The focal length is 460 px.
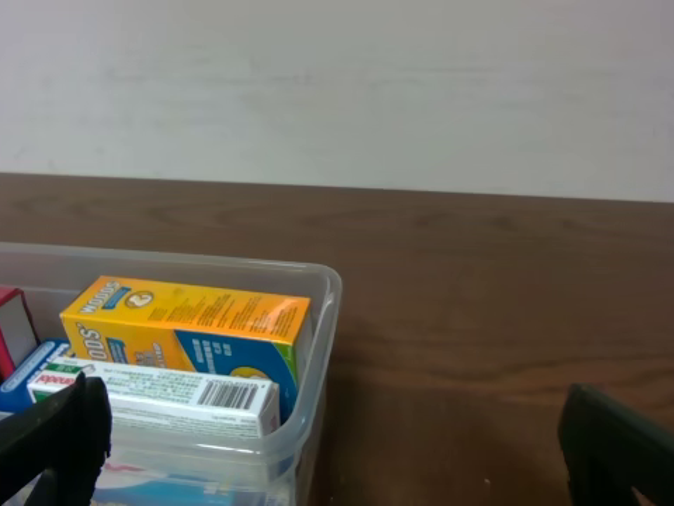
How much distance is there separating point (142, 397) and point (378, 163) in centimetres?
44.4

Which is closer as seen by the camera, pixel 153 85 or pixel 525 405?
pixel 525 405

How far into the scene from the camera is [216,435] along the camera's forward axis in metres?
0.199

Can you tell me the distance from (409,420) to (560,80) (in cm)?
41.9

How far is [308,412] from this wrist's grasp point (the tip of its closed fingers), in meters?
0.091

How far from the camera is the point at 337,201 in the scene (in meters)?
0.579

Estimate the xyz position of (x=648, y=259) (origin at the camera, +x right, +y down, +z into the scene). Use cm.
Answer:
(30.9, 0.6, 45.0)

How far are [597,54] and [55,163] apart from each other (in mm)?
729

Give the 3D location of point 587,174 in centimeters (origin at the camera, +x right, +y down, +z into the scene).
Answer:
(30.5, -9.5, 55.3)

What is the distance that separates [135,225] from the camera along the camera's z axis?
532 millimetres

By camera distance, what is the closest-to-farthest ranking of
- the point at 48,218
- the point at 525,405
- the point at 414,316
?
1. the point at 525,405
2. the point at 414,316
3. the point at 48,218

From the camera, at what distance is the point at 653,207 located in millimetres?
549

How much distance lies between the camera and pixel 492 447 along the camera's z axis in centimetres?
27.6

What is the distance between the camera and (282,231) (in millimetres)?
515

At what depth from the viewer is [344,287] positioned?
42.0 centimetres

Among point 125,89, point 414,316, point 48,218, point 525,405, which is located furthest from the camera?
point 125,89

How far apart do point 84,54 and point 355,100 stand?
357mm

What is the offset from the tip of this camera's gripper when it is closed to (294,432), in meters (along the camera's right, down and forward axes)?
(-0.016, 0.034, 0.079)

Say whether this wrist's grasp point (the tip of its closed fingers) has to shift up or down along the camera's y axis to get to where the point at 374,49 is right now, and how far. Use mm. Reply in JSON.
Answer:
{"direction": "up", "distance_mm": 268}

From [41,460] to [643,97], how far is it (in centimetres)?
61.2

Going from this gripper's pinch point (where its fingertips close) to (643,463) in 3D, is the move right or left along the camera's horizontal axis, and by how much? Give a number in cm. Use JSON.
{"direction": "right", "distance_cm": 4.9}

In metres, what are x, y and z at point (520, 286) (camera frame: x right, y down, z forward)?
(0.168, 0.030, 0.418)

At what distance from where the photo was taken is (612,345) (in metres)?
0.349

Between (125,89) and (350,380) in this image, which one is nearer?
(350,380)

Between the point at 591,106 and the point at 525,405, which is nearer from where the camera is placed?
the point at 525,405

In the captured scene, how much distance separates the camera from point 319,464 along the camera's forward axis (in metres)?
0.269

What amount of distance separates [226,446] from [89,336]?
0.408 feet
